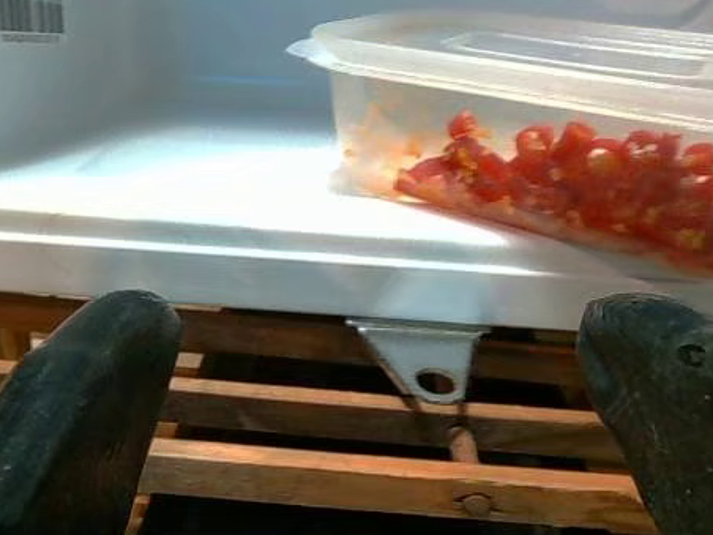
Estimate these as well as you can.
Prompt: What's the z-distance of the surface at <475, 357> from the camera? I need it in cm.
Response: ~23 centimeters

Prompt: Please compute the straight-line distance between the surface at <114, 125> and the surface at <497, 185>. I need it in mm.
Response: ~206 millimeters

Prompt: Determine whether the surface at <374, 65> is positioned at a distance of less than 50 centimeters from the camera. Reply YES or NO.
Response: YES

